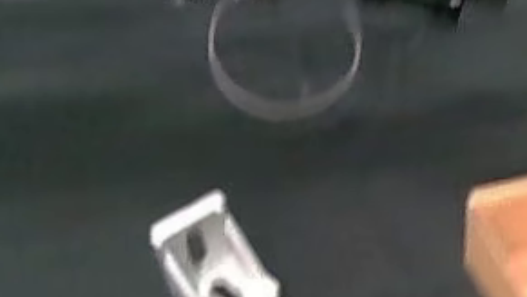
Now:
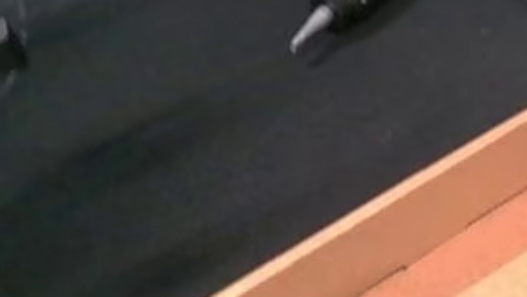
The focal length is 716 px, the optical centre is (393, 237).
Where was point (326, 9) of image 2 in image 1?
out of view
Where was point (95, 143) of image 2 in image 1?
[474, 93]
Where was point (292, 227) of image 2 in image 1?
out of view
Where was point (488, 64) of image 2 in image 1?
out of view
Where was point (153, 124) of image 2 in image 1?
[515, 91]
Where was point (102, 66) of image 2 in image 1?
[479, 51]
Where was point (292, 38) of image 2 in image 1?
out of view
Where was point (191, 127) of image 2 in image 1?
out of view
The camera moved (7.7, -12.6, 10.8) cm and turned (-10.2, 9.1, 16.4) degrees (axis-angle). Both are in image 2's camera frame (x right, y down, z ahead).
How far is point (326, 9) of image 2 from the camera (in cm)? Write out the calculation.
Same point in image 1: out of view, so can't triangulate
Estimated depth: about 33.5 cm
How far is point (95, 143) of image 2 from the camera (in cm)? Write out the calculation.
Same point in image 1: (474, 93)
Lens distortion: small
Corrected for the turn = (474, 93) rotated by (10.2, -9.1, -16.4) degrees = (297, -46)
Shift in x = 297 - 95 = 202 px
Pixels from centre = 297 - 393 = -96 px
Depth = (focal length * move right - pixels from centre * move ahead) / shift = (716 * 7.7 - (-96) * 10.8) / 202 = (5513.2 - (-1036.8)) / 202 = 6550 / 202 = 32.4 cm
